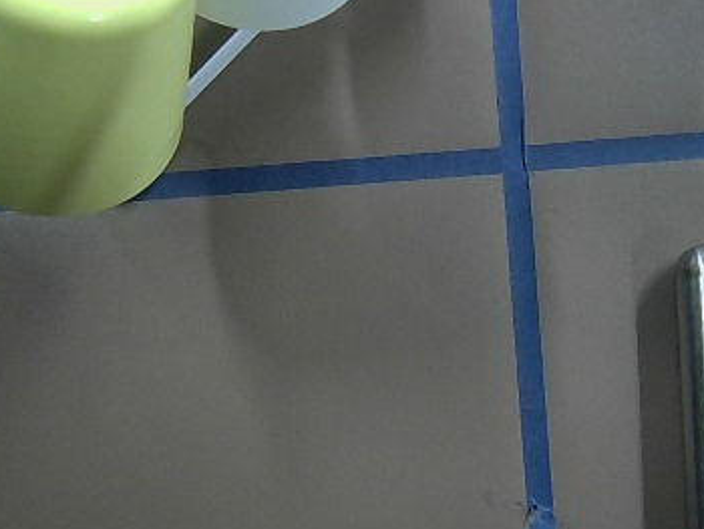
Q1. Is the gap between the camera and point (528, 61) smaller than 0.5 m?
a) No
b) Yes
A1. b

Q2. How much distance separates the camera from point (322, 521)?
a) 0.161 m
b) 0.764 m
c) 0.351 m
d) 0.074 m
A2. c

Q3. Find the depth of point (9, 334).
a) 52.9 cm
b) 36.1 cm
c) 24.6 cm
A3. b

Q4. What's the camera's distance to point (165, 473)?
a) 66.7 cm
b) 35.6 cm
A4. b

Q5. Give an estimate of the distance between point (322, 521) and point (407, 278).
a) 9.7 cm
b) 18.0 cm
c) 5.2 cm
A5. a

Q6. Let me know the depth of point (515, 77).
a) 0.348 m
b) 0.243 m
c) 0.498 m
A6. a

